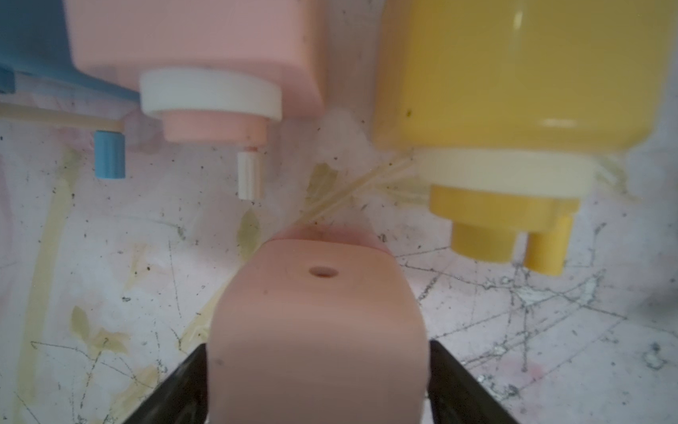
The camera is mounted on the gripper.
1. What distance is the point at 530,395 from the camera at?
0.146 m
2. Is the point at 254,405 located more distant from the camera compared to the point at 193,255? Yes or no?
no
3. What distance separates the point at 214,357 from the camera?
0.060 m
4. Compute the depth of the point at 271,363 in camera coordinates.
0.060 m
